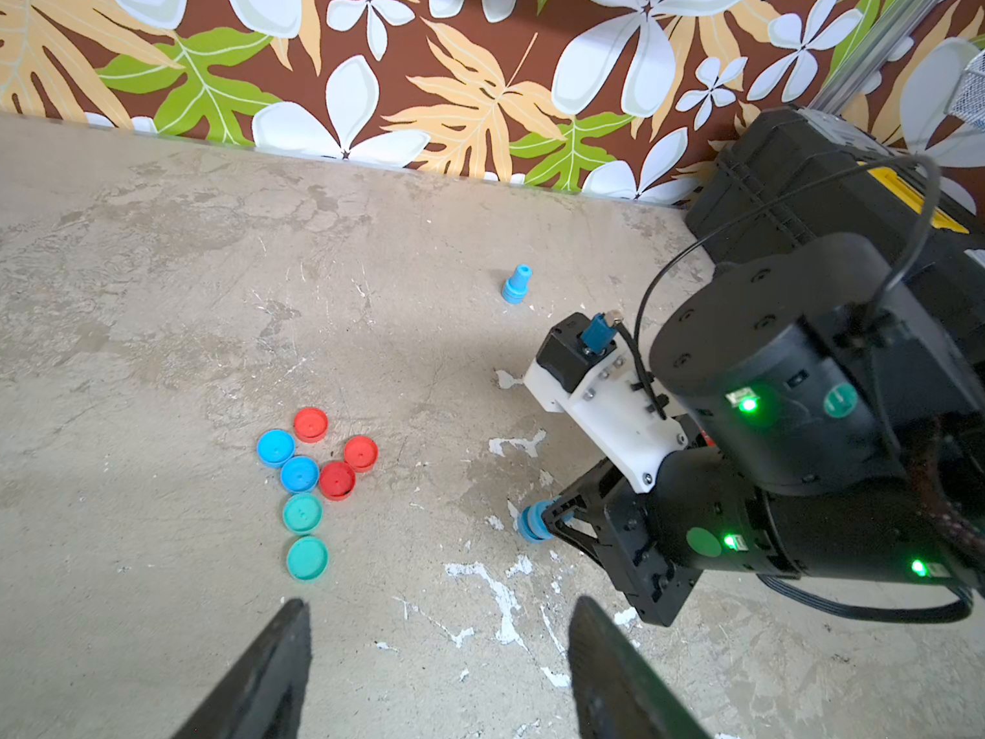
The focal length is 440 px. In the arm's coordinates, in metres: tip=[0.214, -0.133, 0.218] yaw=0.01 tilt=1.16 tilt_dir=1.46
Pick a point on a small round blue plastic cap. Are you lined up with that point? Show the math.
Small round blue plastic cap: at (301, 473)
Spot straight below the gripper: (347, 699)
Gap right in the picture ~ -0.051 m
Gap up in the picture ~ 0.126 m
Picture right, in the arm's axes = (cos(yaw), sin(yaw)) = (cos(0.01), sin(0.01)) = (1.000, 0.010)
Picture up, in the arm's axes = (-sin(yaw), cos(yaw)) = (-0.010, 1.000)
Move = gap right * picture right + gap up * picture up = -0.051 * (1.000, 0.010) + 0.126 * (-0.010, 1.000) = (-0.052, 0.125) m
Target = tip + move = (0.214, -0.133) + (-0.052, 0.125) = (0.162, -0.008) m
Length of the move = sqrt((-0.052)**2 + 0.125**2) = 0.135 m
Lined up (within 0.02 m)? 0.135 >= 0.02, so no
